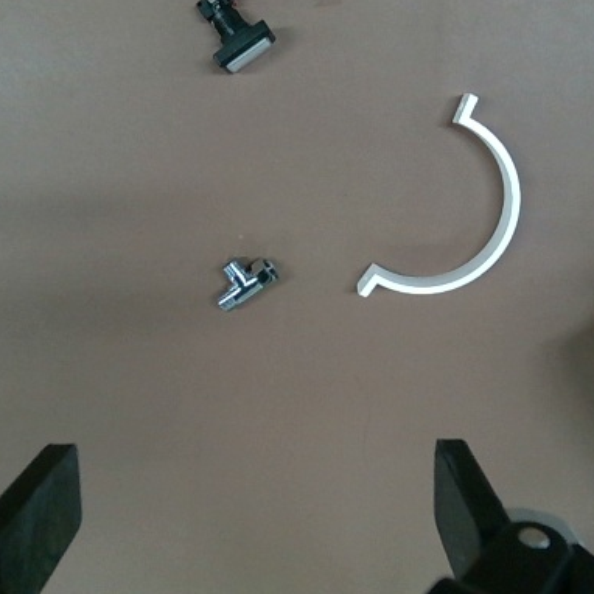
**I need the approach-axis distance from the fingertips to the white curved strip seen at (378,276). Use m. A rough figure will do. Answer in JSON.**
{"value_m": 0.37}

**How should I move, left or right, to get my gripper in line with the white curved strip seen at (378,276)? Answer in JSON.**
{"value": "right"}

